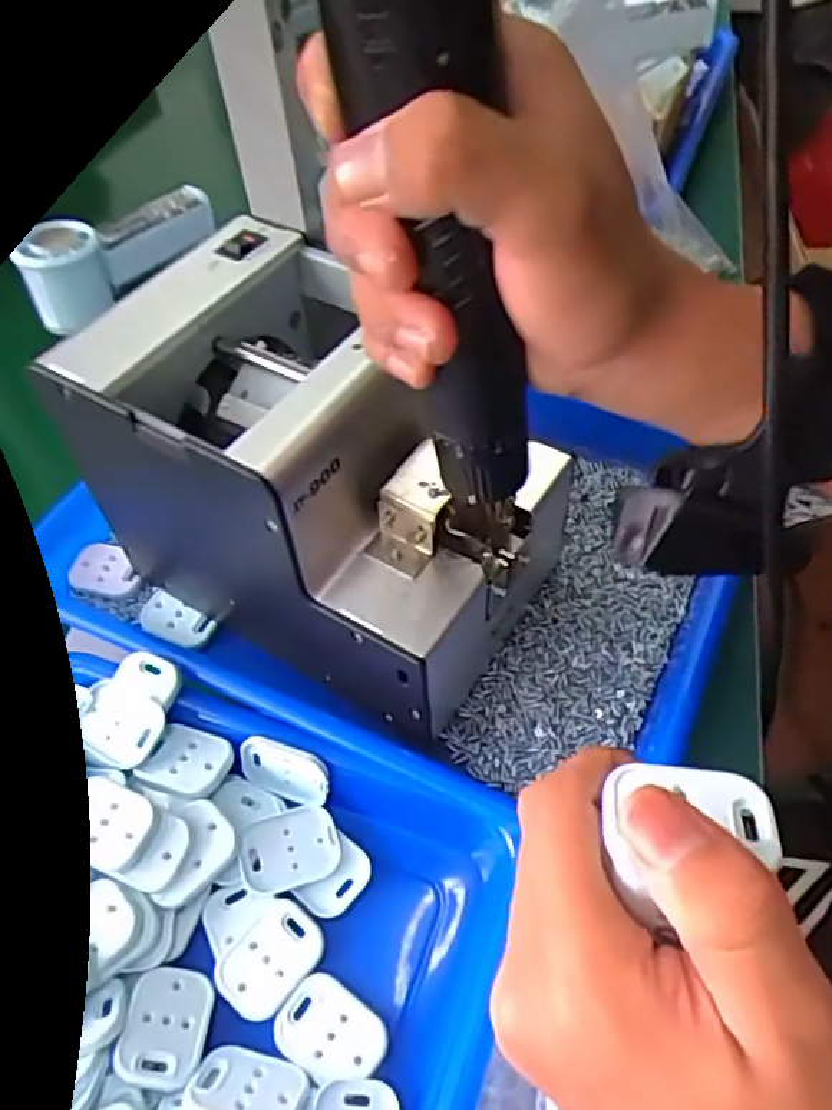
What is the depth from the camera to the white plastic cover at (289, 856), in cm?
32.5
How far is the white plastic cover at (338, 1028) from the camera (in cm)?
29.1
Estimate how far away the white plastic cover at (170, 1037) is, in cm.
28.8
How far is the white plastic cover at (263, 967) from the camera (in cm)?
30.5
